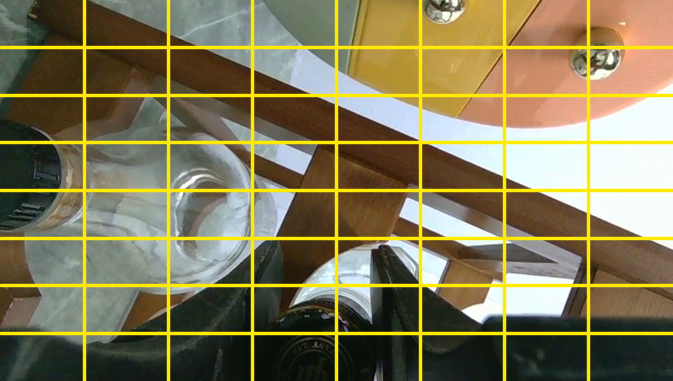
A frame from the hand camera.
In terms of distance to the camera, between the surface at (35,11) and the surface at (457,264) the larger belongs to the surface at (457,264).
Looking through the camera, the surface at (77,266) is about 25.9 cm away.
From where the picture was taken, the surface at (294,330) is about 10.3 cm away.
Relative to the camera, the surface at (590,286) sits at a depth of 15.4 cm.
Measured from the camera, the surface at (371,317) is 11.9 cm away.
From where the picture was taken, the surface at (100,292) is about 30.1 cm away.
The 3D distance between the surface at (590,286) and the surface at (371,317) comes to 8.7 cm.
